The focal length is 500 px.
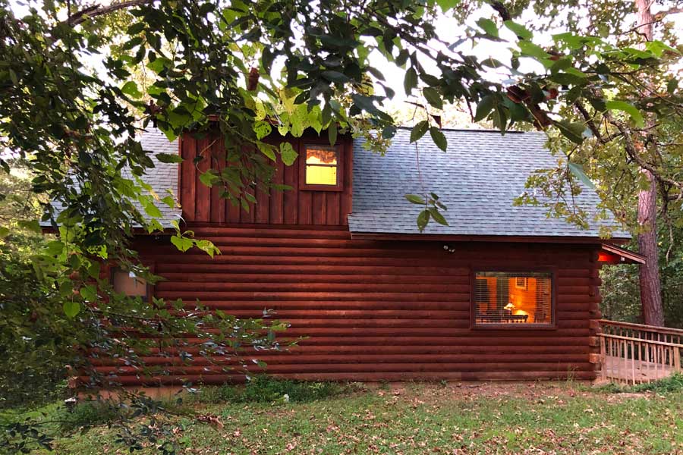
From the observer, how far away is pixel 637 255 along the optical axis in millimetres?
10391

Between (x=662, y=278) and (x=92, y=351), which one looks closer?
(x=92, y=351)

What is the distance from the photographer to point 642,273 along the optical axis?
13664 mm

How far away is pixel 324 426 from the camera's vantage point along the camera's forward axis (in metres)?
6.54

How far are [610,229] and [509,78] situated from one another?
7.17m

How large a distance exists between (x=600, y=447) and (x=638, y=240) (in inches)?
384

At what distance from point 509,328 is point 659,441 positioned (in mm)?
3811

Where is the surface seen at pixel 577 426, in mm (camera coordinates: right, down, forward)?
(3004, 2540, 6402)

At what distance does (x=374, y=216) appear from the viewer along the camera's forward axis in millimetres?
9195

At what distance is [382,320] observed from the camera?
9305 mm

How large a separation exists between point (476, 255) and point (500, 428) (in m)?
3.74

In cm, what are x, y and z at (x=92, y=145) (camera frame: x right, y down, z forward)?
(-97, -32, 196)

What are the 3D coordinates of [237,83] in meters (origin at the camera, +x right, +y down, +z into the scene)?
(-0.40, -0.56, 1.94)

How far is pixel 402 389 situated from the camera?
8.81m

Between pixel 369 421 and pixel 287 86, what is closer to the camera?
pixel 287 86

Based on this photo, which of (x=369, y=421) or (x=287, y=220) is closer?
(x=369, y=421)

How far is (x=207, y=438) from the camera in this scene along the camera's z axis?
6090 mm

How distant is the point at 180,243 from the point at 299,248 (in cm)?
709

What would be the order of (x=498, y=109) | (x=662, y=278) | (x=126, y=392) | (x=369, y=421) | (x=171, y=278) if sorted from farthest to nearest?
(x=662, y=278), (x=171, y=278), (x=369, y=421), (x=126, y=392), (x=498, y=109)

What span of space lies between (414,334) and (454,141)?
17.1 feet

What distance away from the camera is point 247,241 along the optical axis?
359 inches

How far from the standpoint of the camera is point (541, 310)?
961cm

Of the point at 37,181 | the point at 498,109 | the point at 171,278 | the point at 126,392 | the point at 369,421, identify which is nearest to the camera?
the point at 498,109
